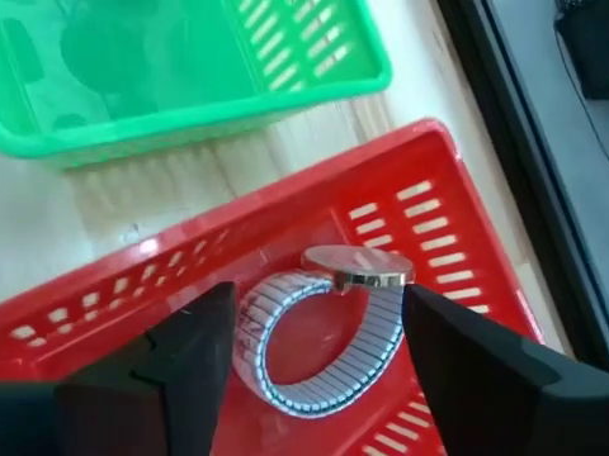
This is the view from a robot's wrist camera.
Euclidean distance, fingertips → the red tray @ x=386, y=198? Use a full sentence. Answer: From the end effector fingertips to the red tray @ x=386, y=198 it is 6.4cm.
